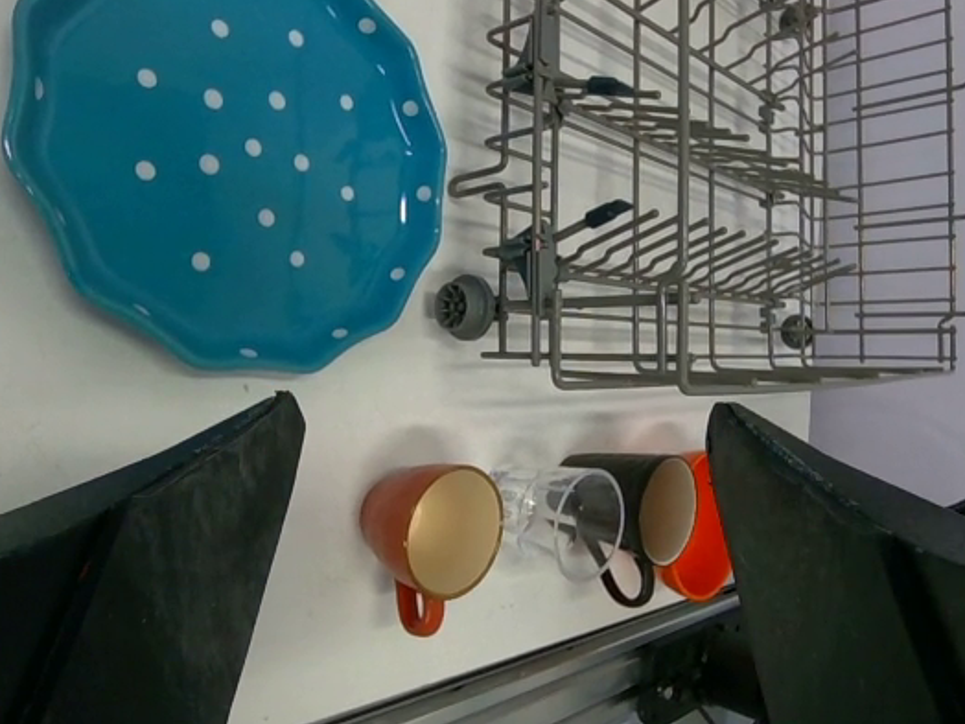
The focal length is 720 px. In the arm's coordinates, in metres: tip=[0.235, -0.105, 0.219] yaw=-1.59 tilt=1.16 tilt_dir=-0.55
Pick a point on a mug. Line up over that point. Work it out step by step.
Mug: at (431, 520)
Where the gripper would land: (121, 377)
Gap right in the picture: about 0.121 m
Gap up in the picture: about -0.069 m
Picture right, in the arm's axes = (cos(yaw), sin(yaw)) = (cos(-1.59), sin(-1.59)) = (-0.019, -1.000)
Picture up, in the arm's axes = (-sin(yaw), cos(yaw)) = (1.000, -0.019)
Move = gap right * picture right + gap up * picture up = 0.121 * (-0.019, -1.000) + (-0.069) * (1.000, -0.019) = (-0.071, -0.120) m
Goal = tip + move = (0.235, -0.105) + (-0.071, -0.120) = (0.164, -0.225) m
Distance to move = sqrt((-0.071)^2 + (-0.120)^2) = 0.139 m
Lined up to begin with (within 0.02 m)? 0.139 >= 0.02, so no
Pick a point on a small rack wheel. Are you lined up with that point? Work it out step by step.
Small rack wheel: at (465, 304)
Where the gripper would land: (121, 377)
Gap right in the picture: about 0.157 m
Gap up in the picture: about 0.036 m
Picture right, in the arm's axes = (cos(yaw), sin(yaw)) = (cos(-1.59), sin(-1.59)) = (-0.019, -1.000)
Picture up, in the arm's axes = (-sin(yaw), cos(yaw)) = (1.000, -0.019)
Move = gap right * picture right + gap up * picture up = 0.157 * (-0.019, -1.000) + 0.036 * (1.000, -0.019) = (0.033, -0.158) m
Goal = tip + move = (0.235, -0.105) + (0.033, -0.158) = (0.268, -0.263) m
Distance to move = sqrt(0.033^2 + (-0.158)^2) = 0.161 m
Lined up (within 0.02 m)? 0.161 >= 0.02, so no
